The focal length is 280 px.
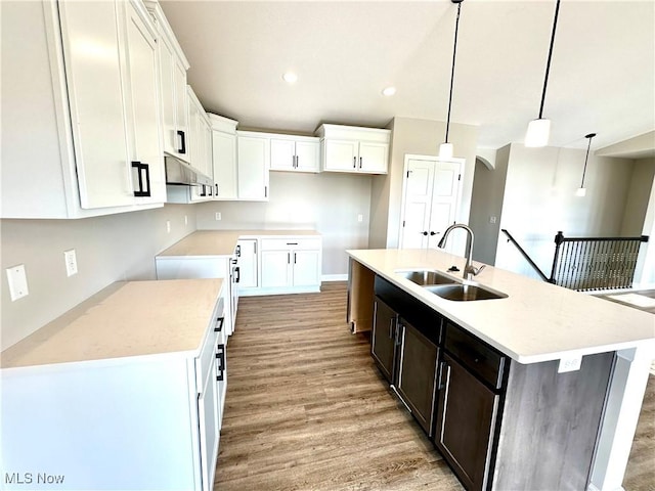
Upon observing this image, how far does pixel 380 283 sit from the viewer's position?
7.67ft

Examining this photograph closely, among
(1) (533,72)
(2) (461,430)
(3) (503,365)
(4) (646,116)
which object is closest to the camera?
(3) (503,365)

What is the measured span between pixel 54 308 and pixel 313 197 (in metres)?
3.83

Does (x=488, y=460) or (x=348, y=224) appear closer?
(x=488, y=460)

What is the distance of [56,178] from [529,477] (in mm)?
2155

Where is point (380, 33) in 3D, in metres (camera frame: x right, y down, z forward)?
(0.48, -1.92, 2.53)

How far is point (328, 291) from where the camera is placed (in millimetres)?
4500

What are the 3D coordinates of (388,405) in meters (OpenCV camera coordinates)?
(0.44, 1.16, 2.04)

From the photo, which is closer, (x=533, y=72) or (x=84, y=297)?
(x=84, y=297)

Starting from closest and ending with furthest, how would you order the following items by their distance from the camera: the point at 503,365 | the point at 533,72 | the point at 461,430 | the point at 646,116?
the point at 503,365 < the point at 461,430 < the point at 533,72 < the point at 646,116

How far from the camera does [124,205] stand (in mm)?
1149

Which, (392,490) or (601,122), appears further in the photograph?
(601,122)

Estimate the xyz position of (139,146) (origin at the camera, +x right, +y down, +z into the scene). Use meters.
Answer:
(-0.86, -0.45, 1.28)

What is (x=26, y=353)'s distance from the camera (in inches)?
38.9

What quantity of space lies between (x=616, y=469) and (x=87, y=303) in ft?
9.02

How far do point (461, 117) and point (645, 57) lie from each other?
185 centimetres

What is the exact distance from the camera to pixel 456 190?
4324mm

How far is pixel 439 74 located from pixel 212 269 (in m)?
3.22

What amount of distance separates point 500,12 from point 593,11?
2.75ft

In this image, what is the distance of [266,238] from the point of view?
407 centimetres

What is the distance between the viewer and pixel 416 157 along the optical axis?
4074 mm

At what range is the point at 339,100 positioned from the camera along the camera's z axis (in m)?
3.55

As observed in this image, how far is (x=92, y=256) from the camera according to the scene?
1.54 meters
